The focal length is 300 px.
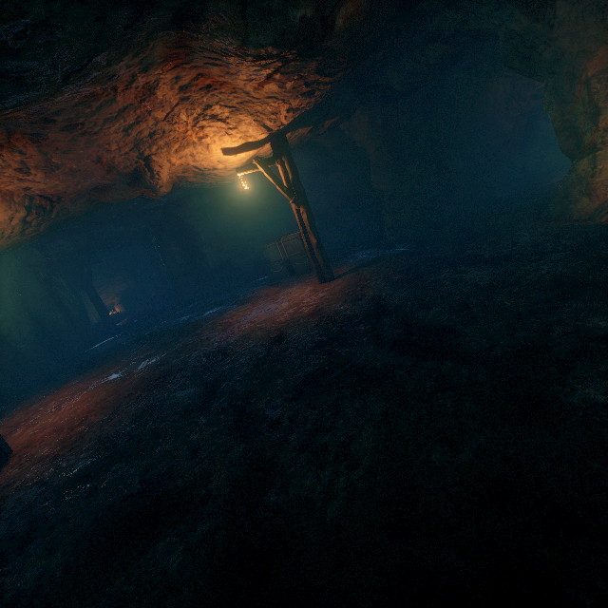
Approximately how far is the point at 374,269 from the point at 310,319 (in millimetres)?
3390

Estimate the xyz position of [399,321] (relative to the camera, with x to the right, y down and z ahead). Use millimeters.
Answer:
(1695, 312, 5398)

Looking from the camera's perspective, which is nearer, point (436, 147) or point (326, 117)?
point (326, 117)

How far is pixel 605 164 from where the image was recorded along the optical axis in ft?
19.7

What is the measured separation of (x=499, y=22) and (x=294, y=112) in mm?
4557

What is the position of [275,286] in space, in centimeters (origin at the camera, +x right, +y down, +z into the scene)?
(-118, -72, 1239)

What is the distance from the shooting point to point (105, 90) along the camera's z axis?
533 centimetres

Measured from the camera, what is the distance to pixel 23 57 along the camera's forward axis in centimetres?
337

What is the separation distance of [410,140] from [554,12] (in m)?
5.71

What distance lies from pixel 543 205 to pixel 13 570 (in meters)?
12.7

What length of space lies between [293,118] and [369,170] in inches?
232

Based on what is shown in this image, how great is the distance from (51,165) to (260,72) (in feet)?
17.2

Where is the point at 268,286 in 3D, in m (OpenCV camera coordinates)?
(-1.50, -0.74, 12.83)

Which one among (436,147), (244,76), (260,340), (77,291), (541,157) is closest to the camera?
(244,76)

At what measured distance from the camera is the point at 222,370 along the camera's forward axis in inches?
243

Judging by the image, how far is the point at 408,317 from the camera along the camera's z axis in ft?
17.6

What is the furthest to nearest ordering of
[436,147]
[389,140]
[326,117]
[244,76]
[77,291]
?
[77,291] > [436,147] > [389,140] > [326,117] > [244,76]

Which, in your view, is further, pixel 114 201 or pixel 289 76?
pixel 114 201

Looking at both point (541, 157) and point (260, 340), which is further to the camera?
point (541, 157)

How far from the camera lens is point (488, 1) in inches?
227

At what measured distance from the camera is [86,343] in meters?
15.2

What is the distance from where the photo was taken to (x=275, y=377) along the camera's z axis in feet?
16.2

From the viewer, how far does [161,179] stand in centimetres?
884
